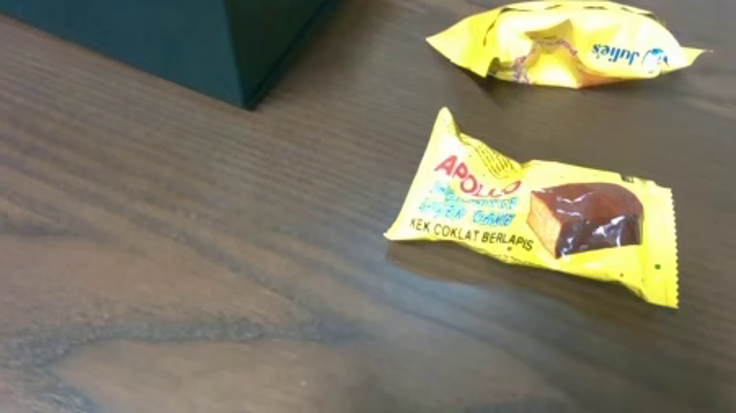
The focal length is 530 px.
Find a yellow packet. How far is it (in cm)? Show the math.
Location: (568, 219)
Edges: (417, 173), (674, 236)
Apparent size = √((674 - 417)² + (236 - 173)²) = 265 px
Actual size ≈ 10.2 cm
Depth = focal length · actual size / apparent size = 530 · 10.2 / 265 = 20.4 cm
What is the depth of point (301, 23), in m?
0.246
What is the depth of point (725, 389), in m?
0.199
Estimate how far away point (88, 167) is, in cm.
20.5
